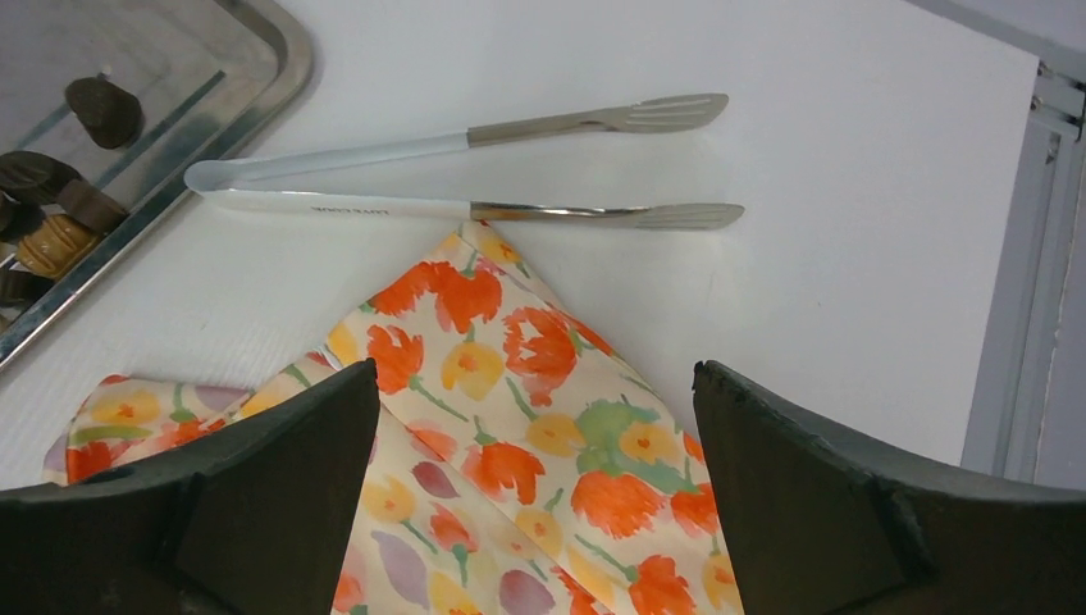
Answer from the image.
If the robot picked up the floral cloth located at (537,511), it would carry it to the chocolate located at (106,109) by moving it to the left in the frame.
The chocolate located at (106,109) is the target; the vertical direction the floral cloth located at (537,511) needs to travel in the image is up.
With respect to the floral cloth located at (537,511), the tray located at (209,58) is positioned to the left in the frame.
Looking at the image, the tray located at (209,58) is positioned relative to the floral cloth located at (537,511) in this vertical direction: up.
